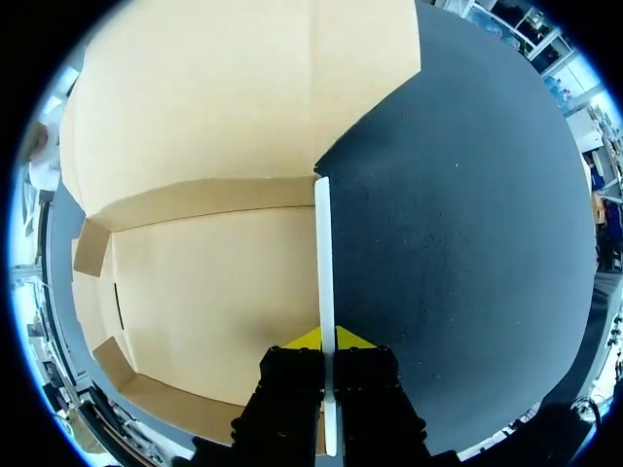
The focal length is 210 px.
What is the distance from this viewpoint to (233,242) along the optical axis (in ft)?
0.35

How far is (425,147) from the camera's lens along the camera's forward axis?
0.11 metres

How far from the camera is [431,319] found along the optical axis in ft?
0.35

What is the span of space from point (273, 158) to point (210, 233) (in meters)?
0.06

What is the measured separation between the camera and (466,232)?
10.7 cm

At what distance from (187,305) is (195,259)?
0.106 feet

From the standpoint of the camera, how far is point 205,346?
107mm

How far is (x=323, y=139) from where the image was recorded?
108mm

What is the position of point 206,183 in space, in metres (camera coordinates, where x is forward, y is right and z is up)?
(0.107, -0.075, 0.041)

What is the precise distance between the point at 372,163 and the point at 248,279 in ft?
0.31

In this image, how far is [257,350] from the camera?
0.11 metres

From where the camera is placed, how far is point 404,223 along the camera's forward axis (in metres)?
0.11

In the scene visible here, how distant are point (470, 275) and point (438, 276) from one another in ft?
0.09

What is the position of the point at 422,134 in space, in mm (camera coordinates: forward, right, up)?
(108, 63, 75)
